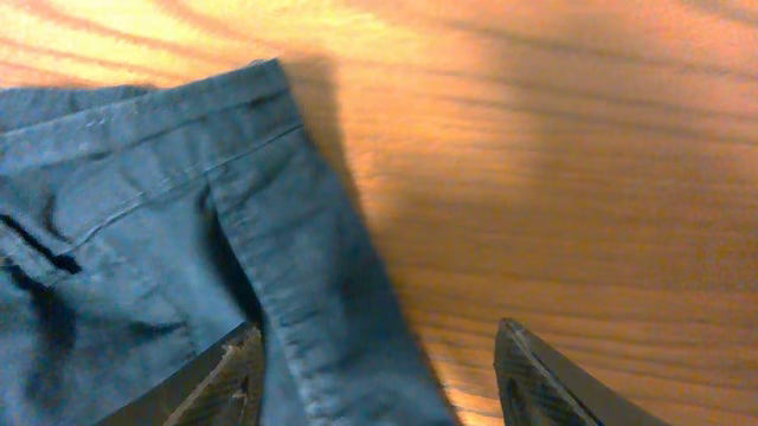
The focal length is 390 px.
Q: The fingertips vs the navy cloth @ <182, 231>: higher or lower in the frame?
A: lower
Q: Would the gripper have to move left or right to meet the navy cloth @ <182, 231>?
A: left
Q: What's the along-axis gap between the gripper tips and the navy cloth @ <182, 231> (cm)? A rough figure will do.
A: roughly 6 cm
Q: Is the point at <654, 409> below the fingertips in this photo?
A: yes
